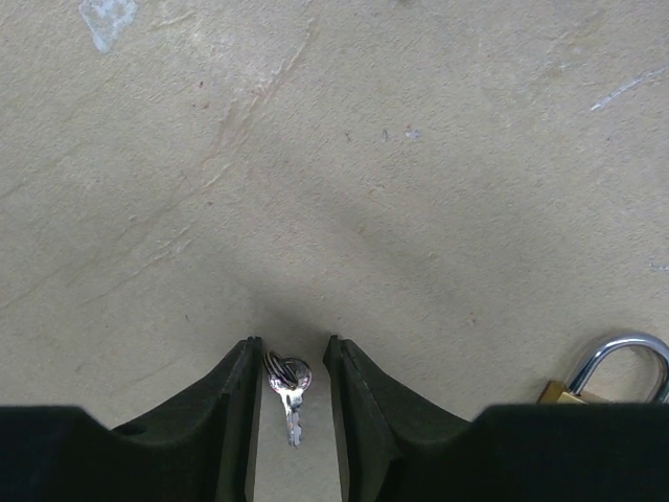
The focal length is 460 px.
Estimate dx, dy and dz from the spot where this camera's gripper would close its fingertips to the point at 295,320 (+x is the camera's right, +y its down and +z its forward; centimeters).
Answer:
(-0.1, -0.5, 0.4)

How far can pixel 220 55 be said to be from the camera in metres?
0.134

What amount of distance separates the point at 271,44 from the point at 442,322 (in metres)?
0.102

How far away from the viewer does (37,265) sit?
0.146 meters

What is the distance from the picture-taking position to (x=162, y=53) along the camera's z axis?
133 millimetres

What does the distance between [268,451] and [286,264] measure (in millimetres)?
70

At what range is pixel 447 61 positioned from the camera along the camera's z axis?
0.444 ft

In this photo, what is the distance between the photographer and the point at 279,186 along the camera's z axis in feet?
0.466

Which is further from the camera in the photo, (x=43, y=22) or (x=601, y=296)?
(x=601, y=296)

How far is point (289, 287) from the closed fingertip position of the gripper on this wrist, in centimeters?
1.7

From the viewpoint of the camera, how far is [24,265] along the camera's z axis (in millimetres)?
146

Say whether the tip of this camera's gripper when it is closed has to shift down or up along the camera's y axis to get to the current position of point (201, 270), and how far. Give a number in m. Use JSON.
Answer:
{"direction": "up", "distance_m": 0.022}

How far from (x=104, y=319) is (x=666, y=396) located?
19.1 cm

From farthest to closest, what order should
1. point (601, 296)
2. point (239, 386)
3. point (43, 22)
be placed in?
point (601, 296) > point (43, 22) > point (239, 386)

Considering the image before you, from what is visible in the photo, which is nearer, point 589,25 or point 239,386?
point 239,386

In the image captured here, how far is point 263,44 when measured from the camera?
133mm

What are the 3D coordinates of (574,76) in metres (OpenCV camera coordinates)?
(0.070, -0.051, 0.137)

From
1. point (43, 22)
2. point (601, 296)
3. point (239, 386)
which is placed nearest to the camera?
point (239, 386)

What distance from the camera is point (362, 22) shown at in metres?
0.133

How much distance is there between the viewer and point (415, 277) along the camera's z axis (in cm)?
14.9

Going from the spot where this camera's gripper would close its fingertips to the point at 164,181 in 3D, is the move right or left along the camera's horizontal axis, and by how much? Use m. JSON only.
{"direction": "left", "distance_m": 0.042}

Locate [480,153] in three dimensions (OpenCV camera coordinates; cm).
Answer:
(4.4, -3.0, 14.1)

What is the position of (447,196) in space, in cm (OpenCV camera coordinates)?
(3.5, -1.7, 14.3)

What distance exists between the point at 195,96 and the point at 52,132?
1.88 inches

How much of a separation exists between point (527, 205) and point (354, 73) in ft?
0.218

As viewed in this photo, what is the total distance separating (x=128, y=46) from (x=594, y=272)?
6.33 inches
